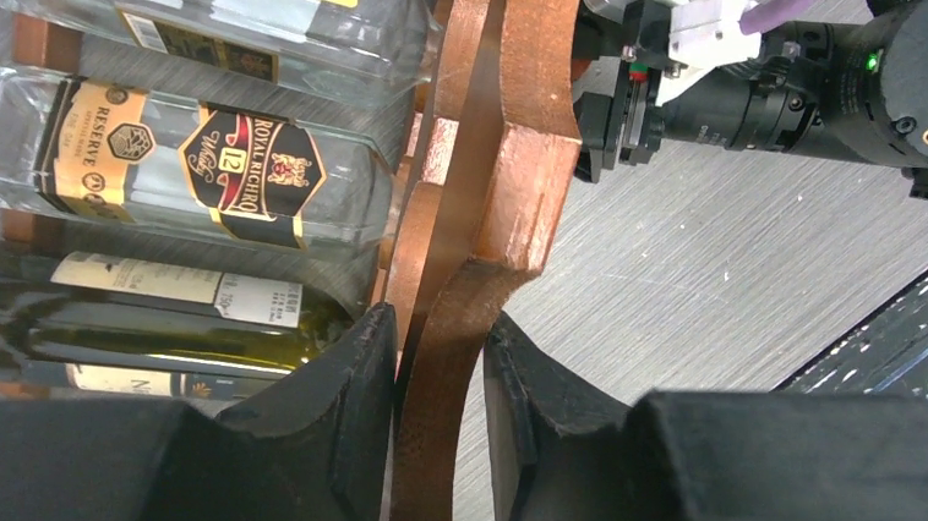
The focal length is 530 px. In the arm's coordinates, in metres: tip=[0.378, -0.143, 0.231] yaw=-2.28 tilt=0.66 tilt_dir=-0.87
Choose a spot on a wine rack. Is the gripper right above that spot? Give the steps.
Wine rack: pixel (527, 184)
Spot straight below the gripper: (436, 311)
Offset right in the picture ≈ 0.012 m
Offset up in the picture ≈ 0.040 m
Picture right, in the arm's axes = (cos(yaw), sin(yaw)) = (cos(-2.28), sin(-2.28)) = (-0.651, -0.759)
Picture up, in the arm's axes = (-sin(yaw), cos(yaw)) = (0.759, -0.651)
Move = offset right * picture right + offset up * picture up = 0.012 * (-0.651, -0.759) + 0.040 * (0.759, -0.651) = (0.023, -0.035) m
Target = tip + move = (0.378, -0.143) + (0.023, -0.035) = (0.401, -0.178) m
Distance to move = sqrt(0.023^2 + (-0.035)^2) = 0.042 m
Lined up (within 0.02 m)? 0.042 >= 0.02, so no
